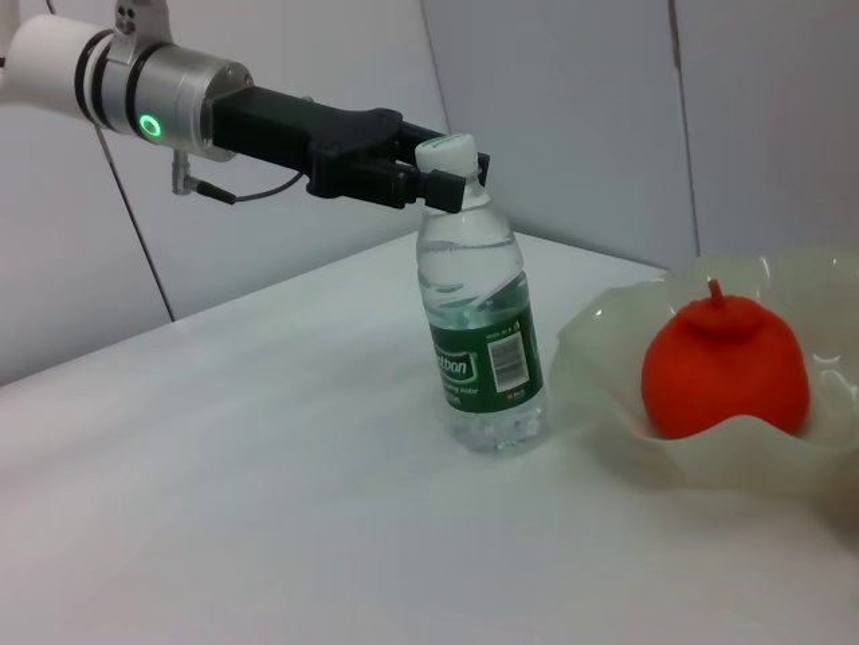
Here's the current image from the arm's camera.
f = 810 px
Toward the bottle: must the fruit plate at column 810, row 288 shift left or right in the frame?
left
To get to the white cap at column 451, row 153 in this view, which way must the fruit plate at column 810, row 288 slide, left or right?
left
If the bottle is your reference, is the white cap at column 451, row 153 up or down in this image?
up
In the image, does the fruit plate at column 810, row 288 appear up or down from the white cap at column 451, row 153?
down
